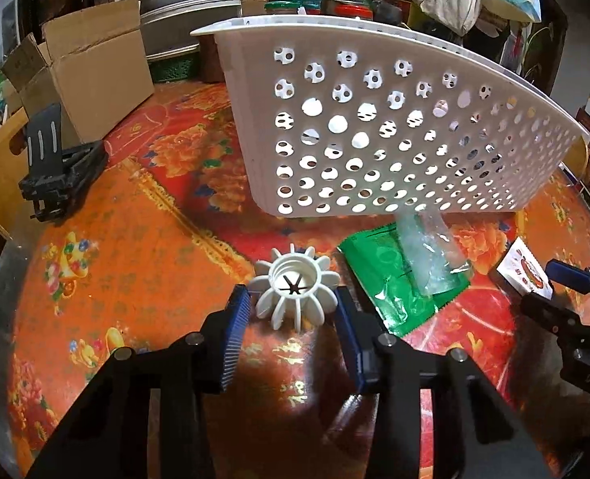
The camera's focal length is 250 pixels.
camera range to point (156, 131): 10.0 in
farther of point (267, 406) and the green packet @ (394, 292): the green packet @ (394, 292)
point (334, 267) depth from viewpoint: 5.9 in
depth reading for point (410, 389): 2.1 in
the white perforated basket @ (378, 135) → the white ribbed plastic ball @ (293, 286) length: 3.1 in
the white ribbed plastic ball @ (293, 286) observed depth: 4.2 in
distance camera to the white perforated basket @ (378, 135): 4.0 in
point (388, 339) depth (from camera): 3.0 in
